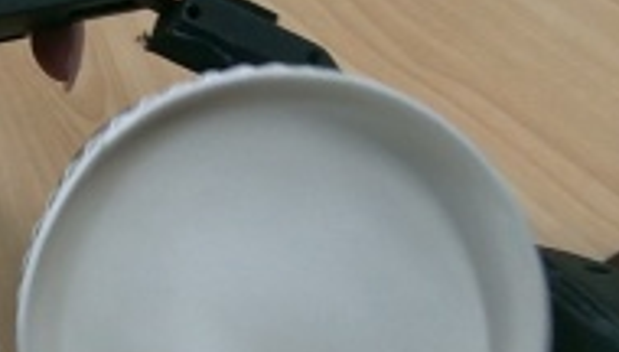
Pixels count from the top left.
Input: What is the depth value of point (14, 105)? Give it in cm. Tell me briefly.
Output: Roughly 28.6 cm from the viewpoint.
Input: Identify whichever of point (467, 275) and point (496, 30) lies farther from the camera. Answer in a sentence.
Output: My answer is point (496, 30).
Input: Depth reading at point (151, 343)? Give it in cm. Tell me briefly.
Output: Approximately 7.8 cm.
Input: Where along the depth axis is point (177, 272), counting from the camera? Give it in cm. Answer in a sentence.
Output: It's roughly 7.9 cm from the lens.
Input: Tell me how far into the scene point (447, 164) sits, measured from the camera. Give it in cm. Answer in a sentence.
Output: I'd estimate 8.4 cm.
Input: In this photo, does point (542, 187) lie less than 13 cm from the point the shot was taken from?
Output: No.
